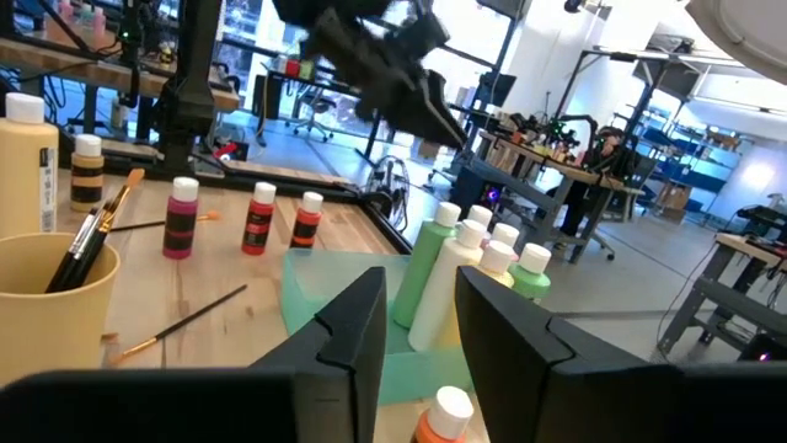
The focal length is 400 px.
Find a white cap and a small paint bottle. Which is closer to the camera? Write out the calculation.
White cap: pixel (449, 414), depth ~ 25.8 cm
Small paint bottle: pixel (261, 204), depth ~ 53.2 cm
Compare the depths: 25.8 < 53.2
Closer: white cap
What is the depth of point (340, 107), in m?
4.868
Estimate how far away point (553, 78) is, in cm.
500.1
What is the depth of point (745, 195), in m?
4.957
